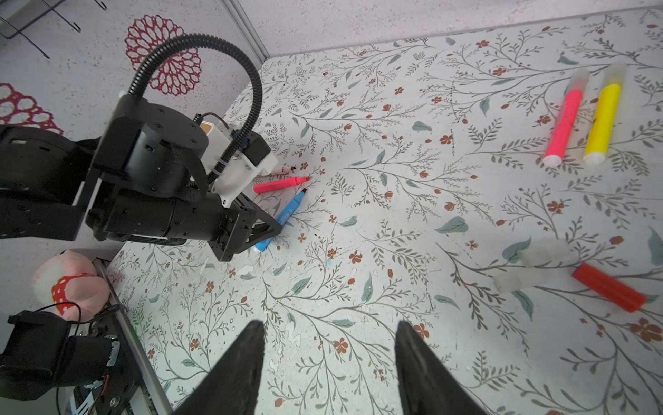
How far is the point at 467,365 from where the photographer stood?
21.0 centimetres

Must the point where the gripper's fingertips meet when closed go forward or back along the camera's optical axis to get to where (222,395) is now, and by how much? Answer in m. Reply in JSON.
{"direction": "back", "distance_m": 0.034}

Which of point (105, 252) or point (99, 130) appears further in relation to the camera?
point (105, 252)

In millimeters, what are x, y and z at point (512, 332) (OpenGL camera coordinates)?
(165, -110, -207)

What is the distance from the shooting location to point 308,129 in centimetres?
47.6

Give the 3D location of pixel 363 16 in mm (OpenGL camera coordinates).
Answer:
(79, 398, -530)

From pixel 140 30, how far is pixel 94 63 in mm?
127

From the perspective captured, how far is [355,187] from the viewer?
35.7 cm

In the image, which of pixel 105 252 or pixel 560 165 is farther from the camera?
pixel 105 252

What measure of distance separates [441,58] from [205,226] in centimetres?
45.5

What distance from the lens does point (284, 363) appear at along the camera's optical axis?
0.278 meters

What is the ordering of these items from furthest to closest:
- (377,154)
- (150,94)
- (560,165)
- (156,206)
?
(150,94), (377,154), (560,165), (156,206)

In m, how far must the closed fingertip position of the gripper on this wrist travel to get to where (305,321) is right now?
0.218

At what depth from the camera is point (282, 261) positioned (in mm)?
349

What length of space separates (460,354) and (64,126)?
0.804 meters

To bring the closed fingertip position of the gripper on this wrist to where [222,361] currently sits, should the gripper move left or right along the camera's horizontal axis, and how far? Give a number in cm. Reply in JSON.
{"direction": "left", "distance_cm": 3.2}

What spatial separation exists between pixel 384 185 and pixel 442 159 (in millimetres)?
83

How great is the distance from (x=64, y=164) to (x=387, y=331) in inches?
13.01

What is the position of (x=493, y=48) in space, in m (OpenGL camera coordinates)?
(0.264, 0.230, -0.372)

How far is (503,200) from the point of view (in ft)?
0.859

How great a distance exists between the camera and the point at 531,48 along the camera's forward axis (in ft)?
1.118

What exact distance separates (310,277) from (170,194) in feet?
0.620

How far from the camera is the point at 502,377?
197 millimetres

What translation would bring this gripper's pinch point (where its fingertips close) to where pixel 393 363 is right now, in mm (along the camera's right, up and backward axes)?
(65, -103, -139)

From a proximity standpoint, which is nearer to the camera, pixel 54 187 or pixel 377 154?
pixel 54 187

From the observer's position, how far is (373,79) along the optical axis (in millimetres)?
463

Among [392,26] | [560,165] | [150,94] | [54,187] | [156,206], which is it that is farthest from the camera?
[150,94]
